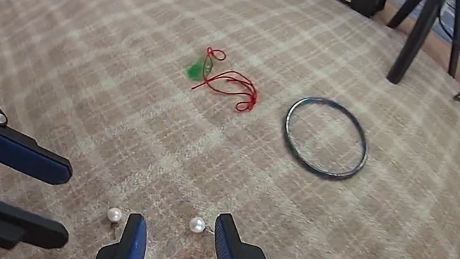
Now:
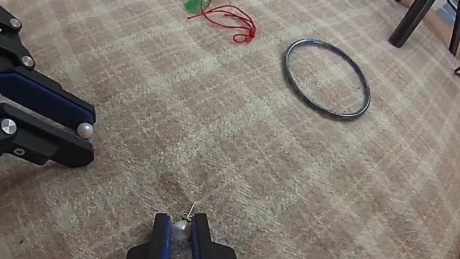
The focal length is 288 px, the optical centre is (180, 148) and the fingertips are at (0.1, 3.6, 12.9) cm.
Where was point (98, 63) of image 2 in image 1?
[112, 144]
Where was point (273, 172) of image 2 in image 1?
[276, 240]
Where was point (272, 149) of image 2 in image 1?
[275, 219]
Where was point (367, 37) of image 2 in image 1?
[365, 81]
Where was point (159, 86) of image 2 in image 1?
[170, 166]
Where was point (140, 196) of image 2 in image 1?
out of view
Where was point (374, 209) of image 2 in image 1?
out of view
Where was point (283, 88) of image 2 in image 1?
[284, 155]
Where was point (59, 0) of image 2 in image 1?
[68, 72]
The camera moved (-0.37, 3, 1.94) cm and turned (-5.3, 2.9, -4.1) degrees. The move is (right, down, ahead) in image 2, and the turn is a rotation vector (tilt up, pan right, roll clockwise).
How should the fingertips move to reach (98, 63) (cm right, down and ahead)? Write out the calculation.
Same point in image 1: (112, 144)
Lens distortion: too large to triangulate
Estimated depth: about 17.3 cm
Right of the camera: about -5.2 cm
Down from the camera: about -5.4 cm
Offset = (right, down, depth) - fingertips = (-5.2, -5.4, 17.3) - (0.1, 3.6, 12.9) = (-5.3, -9.0, 4.4) cm
Would closing now pinch that exact spot? no
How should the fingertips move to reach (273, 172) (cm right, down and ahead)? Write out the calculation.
Same point in image 1: (276, 240)
Lens distortion: too large to triangulate
Estimated depth: about 14.1 cm
Right of the camera = (x - centre x) * depth / focal length = (273 - 180) * 14.1 / 288 = 4.6 cm
Down from the camera = (y - centre y) * depth / focal length = (172 - 148) * 14.1 / 288 = 1.2 cm
Offset = (right, down, depth) - fingertips = (4.6, 1.2, 14.1) - (0.1, 3.6, 12.9) = (4.5, -2.4, 1.2) cm
Would closing now pinch that exact spot? no
